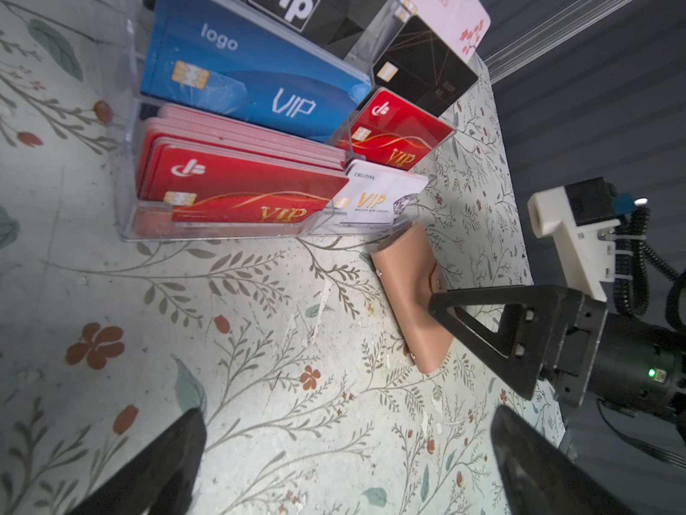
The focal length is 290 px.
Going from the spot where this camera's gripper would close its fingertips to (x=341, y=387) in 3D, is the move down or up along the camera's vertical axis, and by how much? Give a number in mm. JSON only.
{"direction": "down", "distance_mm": 30}

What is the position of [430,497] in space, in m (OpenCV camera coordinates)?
(0.072, 0.184, 0.235)

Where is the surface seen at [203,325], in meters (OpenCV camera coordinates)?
(-0.068, 0.031, 0.141)

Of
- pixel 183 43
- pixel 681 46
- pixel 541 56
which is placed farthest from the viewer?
pixel 541 56

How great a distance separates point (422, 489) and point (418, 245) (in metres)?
0.183

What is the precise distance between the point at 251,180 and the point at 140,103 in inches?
1.73

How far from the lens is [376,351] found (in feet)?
0.727

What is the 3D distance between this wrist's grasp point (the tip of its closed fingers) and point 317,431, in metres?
0.094

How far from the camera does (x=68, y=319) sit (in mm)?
109

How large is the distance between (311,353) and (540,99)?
2.364 feet

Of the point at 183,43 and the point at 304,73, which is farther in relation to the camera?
the point at 304,73

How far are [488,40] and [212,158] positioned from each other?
0.733m

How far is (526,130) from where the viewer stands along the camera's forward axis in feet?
2.068

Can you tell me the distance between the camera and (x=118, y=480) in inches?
2.64

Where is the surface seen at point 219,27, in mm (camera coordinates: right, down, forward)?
(-40, -70, 95)

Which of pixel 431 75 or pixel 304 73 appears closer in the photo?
pixel 304 73

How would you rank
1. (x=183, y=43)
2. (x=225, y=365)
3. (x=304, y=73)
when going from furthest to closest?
1. (x=225, y=365)
2. (x=304, y=73)
3. (x=183, y=43)

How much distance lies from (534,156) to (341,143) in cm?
63.0

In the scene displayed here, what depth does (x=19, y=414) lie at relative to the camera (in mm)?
97

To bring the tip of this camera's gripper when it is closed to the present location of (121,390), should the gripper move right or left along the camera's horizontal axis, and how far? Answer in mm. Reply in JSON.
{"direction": "left", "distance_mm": 89}

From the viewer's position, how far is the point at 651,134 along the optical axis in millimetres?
492

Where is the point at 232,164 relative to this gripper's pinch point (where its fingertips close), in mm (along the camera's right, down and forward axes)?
(-42, -84, 16)

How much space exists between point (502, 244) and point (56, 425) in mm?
531

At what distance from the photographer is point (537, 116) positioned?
615mm

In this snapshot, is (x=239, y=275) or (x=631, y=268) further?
(x=631, y=268)

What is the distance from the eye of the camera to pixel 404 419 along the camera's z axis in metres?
0.230

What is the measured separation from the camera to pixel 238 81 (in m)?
0.114
